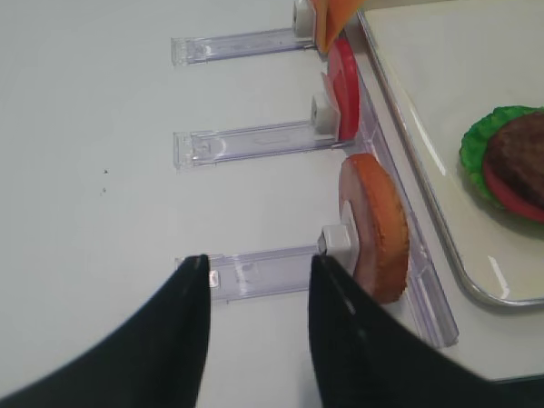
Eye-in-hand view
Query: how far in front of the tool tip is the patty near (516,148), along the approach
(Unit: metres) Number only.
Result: 0.210
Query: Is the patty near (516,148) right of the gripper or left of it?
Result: right
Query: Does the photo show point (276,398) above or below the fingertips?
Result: below
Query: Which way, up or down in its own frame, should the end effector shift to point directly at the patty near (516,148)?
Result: down
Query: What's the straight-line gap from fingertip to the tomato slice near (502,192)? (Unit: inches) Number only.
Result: 10.7
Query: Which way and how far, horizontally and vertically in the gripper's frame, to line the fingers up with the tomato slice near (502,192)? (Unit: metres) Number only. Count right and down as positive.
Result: 0.179, 0.064
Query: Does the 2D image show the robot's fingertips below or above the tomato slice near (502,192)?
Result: below
